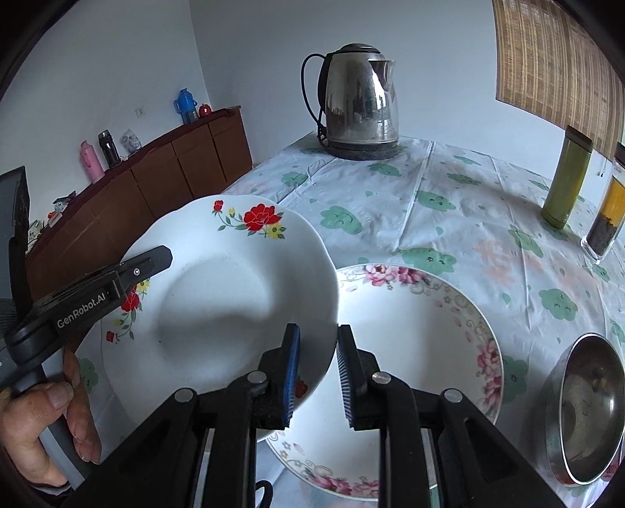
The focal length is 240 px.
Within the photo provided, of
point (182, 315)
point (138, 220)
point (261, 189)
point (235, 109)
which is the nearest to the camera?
point (182, 315)

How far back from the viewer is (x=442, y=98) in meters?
1.10

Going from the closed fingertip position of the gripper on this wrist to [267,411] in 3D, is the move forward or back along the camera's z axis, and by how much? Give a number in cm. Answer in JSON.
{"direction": "back", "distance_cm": 6.5}

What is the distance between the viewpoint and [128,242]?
1354 mm

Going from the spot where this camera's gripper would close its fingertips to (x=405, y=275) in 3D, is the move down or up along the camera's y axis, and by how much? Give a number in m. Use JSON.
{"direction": "up", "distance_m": 0.031}

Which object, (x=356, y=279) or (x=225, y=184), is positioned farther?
(x=225, y=184)

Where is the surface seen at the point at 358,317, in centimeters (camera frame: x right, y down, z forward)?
(3.6, 4.0, 19.4)

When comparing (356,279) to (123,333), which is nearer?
(123,333)

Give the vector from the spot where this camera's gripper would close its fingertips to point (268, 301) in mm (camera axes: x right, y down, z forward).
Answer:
(-32, -15, 26)

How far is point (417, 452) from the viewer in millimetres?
42

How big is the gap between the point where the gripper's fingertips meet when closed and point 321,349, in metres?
0.01

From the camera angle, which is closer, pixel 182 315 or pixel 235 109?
pixel 182 315

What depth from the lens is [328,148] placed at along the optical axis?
1.549 feet

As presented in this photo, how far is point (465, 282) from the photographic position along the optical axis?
0.692 ft

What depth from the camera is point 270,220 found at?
16.3cm

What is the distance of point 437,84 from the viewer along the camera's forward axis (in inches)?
40.97

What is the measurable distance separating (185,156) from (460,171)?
1.92 metres

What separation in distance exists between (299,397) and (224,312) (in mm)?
83

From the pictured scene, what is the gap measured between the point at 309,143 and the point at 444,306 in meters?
0.52

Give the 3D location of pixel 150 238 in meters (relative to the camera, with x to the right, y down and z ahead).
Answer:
(-0.131, -0.024, 0.158)

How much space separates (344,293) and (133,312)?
16.9 centimetres

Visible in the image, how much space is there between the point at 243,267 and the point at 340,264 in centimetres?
11.2

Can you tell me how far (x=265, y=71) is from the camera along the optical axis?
1.48 meters

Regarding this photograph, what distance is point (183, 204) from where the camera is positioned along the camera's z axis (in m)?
1.73

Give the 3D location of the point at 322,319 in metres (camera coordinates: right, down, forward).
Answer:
(0.004, 0.027, 0.125)

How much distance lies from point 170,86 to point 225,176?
1.16m

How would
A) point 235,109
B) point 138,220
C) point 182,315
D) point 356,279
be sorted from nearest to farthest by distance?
1. point 182,315
2. point 356,279
3. point 138,220
4. point 235,109
